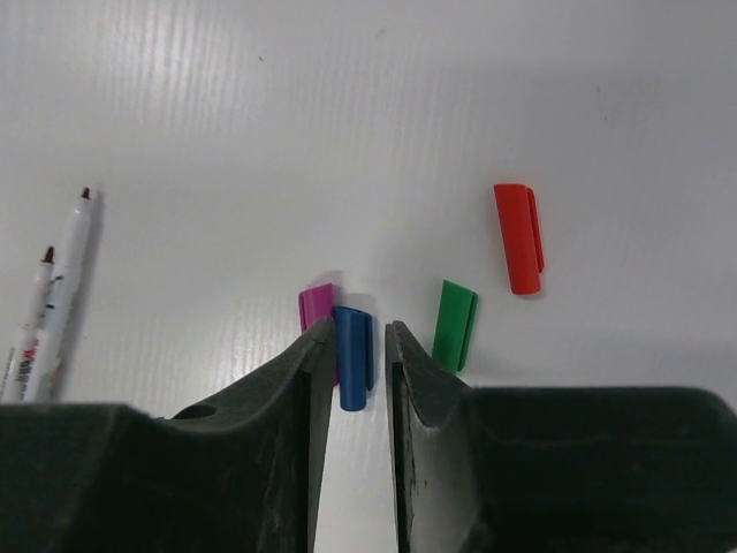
the blue cap at pixel [354, 358] depth value - 17.6cm
lens-to-point [407, 334] distance - 12.3cm
the red cap at pixel [518, 236] camera distance - 16.6cm
point [370, 187] distance from lens - 17.5cm
straight-line distance the red cap at pixel [518, 236] to the blue cap at pixel [354, 358] - 7.7cm
the green cap at pixel [455, 326] distance from viewpoint - 17.2cm
point [616, 182] camera depth - 16.7cm
camera-to-point [583, 342] distance - 17.6cm
